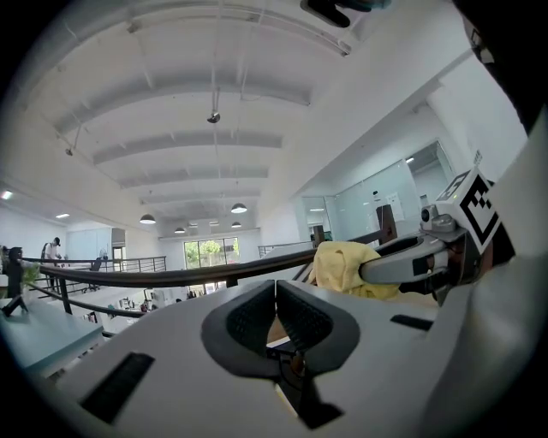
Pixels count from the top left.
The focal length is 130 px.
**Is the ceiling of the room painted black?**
No, the ceiling is white.

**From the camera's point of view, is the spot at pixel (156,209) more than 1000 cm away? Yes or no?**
No

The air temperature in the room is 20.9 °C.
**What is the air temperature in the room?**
The air temperature in the room is 20.9 °C.

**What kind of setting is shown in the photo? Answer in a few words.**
A large white indoor hall

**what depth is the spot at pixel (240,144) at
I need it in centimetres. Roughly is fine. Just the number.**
291

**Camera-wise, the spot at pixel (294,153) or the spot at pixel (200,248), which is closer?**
spot at pixel (294,153)

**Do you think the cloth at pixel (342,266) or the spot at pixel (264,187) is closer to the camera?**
cloth at pixel (342,266)

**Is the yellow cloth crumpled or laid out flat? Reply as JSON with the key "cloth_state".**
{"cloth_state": "crumpled"}

